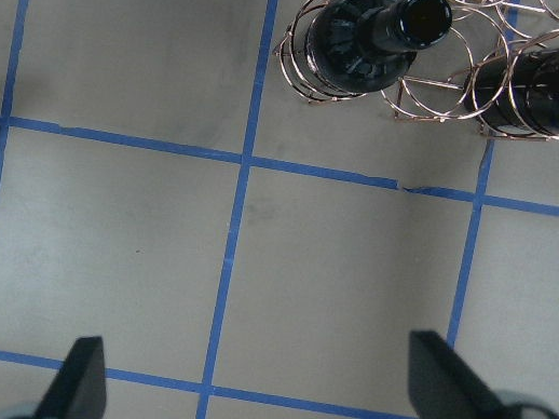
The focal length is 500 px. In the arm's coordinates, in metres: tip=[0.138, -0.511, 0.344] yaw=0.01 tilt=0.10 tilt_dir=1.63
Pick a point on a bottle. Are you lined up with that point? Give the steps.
Bottle: pixel (366, 38)
Spot straight below the gripper: (231, 220)
Error right in the picture ≈ 0.080 m
Error up in the picture ≈ 0.133 m
Picture right, in the arm's axes = (cos(yaw), sin(yaw)) = (cos(0.01), sin(0.01)) = (1.000, 0.010)
Picture up, in the arm's axes = (-sin(yaw), cos(yaw)) = (-0.010, 1.000)
Move = error right · picture right + error up · picture up = 0.080 · (1.000, 0.010) + 0.133 · (-0.010, 1.000) = (0.079, 0.134) m
New position = tip + move = (0.138, -0.511) + (0.079, 0.134) = (0.217, -0.377) m
Distance to move = √(0.079² + 0.134²) = 0.156 m
Lined up (within 0.02 m)? 0.156 ≥ 0.02, so no
